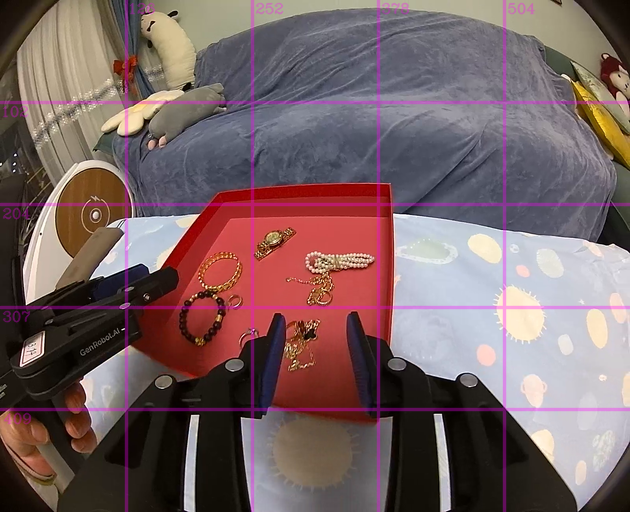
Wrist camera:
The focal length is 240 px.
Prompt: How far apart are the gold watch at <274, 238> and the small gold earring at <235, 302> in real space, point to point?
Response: Roughly 0.09 metres.

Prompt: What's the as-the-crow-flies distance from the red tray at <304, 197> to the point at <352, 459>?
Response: Roughly 0.28 metres.

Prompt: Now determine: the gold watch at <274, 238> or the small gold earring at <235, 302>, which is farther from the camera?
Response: The gold watch.

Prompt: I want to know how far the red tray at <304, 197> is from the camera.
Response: Roughly 0.30 metres.

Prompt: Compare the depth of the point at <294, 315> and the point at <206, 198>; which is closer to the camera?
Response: The point at <294, 315>.

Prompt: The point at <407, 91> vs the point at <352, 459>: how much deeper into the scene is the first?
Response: Roughly 0.60 metres.

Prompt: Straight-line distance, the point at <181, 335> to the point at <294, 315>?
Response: Roughly 0.13 metres.

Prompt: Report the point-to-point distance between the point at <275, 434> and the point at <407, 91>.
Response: Roughly 1.03 metres.

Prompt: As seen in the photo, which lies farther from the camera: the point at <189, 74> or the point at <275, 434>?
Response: The point at <189, 74>.

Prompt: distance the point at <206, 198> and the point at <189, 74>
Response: Roughly 1.11 metres.

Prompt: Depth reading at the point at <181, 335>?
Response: Roughly 0.22 metres.

